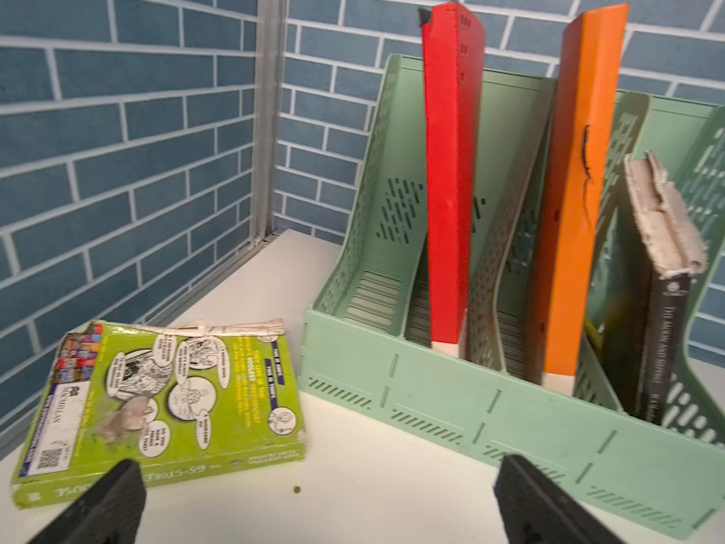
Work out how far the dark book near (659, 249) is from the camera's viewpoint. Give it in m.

Approximately 0.227 meters.

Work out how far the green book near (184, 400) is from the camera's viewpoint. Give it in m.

Approximately 0.293 meters.

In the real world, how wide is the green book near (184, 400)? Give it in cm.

Around 13.4 centimeters across.

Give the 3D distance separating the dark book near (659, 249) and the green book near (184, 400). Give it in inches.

Looks like 13.5 inches.

